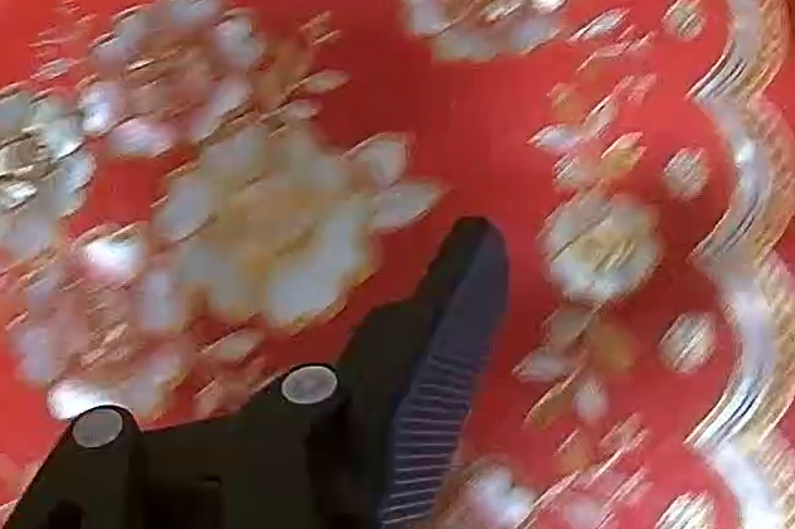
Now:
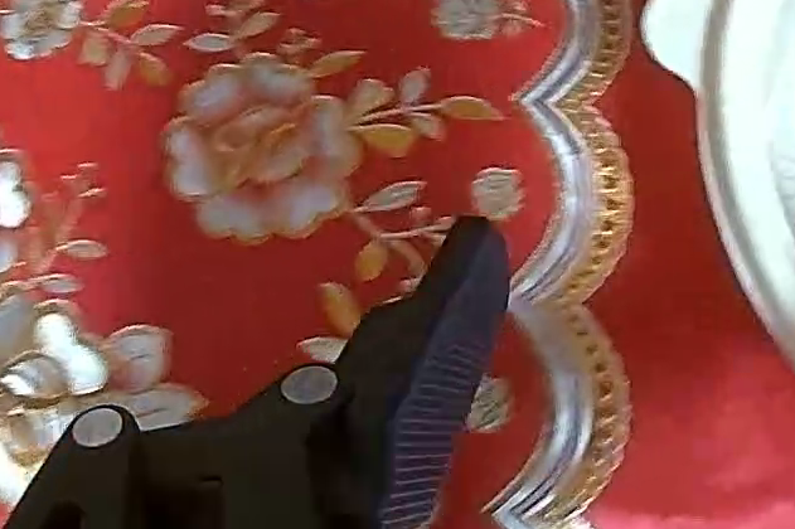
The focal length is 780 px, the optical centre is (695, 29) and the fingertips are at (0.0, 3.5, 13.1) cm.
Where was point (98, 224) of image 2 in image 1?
[335, 60]
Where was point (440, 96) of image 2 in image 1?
out of view
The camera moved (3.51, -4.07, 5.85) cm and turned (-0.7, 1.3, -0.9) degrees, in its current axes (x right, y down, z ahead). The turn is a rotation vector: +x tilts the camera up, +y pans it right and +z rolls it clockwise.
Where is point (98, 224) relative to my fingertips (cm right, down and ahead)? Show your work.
In image 1: (335, 60)
Lens distortion: too large to triangulate
Depth by eye ≈ 13.7 cm
Right of the camera ≈ -13.8 cm
Down from the camera ≈ 4.5 cm
From the fingertips = (right, down, depth) - fingertips = (-13.8, 4.5, 13.7) - (0.0, 3.5, 13.1) = (-13.8, 1.0, 0.6) cm
Between the fingers? no
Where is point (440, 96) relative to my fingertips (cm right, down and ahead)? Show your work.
In image 1: out of view, so can't triangulate
Depth by eye ≈ 17.1 cm
Right of the camera ≈ -5.8 cm
Down from the camera ≈ 1.5 cm
From the fingertips = (right, down, depth) - fingertips = (-5.8, 1.5, 17.1) - (0.0, 3.5, 13.1) = (-5.8, -2.0, 4.0) cm
Between the fingers? no
